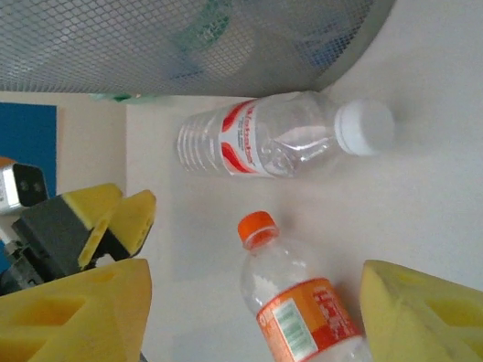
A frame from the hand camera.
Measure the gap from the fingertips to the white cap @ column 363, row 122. ~11.9 cm
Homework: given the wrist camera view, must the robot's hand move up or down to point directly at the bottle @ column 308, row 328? down
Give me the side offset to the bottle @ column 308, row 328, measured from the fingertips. right 3.2 cm
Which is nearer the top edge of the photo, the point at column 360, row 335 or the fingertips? the fingertips
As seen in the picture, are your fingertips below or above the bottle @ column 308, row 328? above
